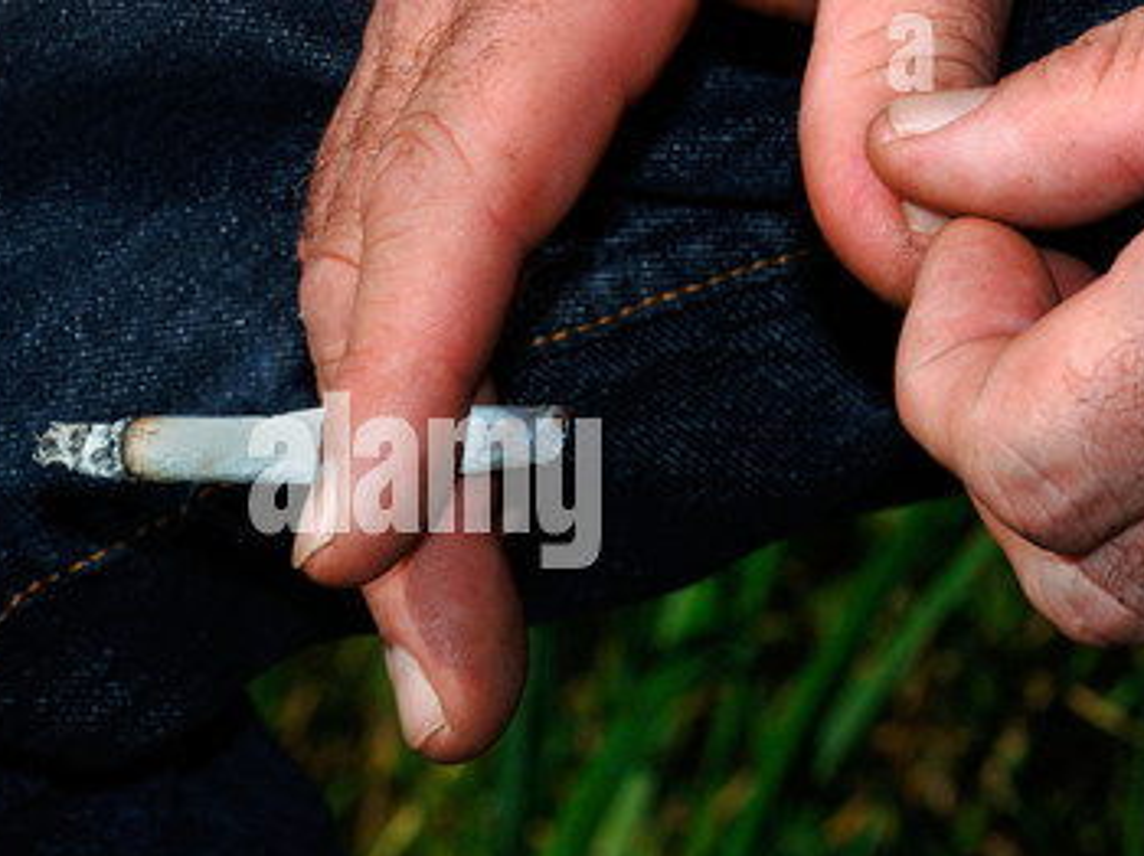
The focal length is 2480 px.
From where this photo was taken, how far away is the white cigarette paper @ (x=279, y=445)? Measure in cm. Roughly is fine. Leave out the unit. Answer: 32
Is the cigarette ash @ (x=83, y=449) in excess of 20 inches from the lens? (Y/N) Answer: N
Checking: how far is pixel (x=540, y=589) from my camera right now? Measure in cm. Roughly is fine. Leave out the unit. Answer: 37
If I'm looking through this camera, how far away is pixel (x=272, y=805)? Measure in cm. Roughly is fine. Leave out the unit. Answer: 39
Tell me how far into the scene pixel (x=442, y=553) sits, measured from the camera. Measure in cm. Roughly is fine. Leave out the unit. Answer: 33
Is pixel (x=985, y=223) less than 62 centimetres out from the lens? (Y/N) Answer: Y
